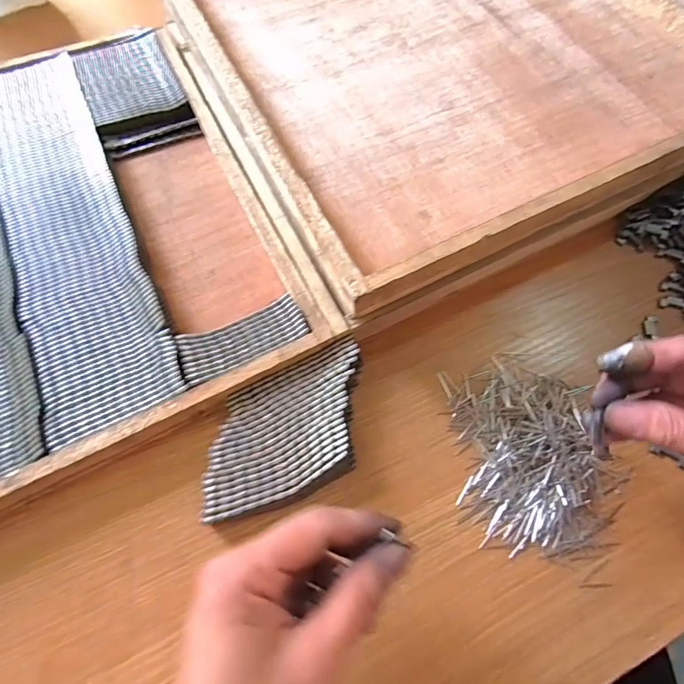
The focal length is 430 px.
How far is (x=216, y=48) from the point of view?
1.022ft

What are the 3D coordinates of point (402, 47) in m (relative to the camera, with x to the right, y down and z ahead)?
(0.053, -0.255, 0.341)

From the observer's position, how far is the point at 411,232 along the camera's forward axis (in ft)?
0.89

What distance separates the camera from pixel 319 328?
29.0 centimetres

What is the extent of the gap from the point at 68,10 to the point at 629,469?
73.3cm

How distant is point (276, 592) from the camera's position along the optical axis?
0.583 feet

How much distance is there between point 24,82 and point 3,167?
10.0cm

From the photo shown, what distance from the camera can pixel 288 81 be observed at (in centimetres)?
32.8

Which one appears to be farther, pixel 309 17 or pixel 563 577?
pixel 309 17

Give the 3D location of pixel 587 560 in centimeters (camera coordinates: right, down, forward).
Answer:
(14.7, 12.8, 25.8)

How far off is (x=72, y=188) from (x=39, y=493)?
8.84 inches

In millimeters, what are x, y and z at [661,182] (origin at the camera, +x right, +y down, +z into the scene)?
(270, -135, 329)

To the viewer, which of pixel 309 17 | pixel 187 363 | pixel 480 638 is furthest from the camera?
pixel 309 17

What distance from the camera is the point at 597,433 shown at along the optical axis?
0.22m

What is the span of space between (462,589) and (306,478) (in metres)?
0.11

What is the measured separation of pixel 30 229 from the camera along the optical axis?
32.9 centimetres

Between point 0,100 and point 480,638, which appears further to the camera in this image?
point 0,100

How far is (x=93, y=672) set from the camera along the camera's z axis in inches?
10.06

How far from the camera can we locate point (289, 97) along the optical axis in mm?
319

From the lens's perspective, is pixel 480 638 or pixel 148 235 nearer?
pixel 480 638

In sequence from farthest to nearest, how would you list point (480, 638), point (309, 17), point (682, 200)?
point (309, 17), point (682, 200), point (480, 638)

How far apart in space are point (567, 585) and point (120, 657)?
250 millimetres

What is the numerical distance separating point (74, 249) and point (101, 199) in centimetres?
4.7
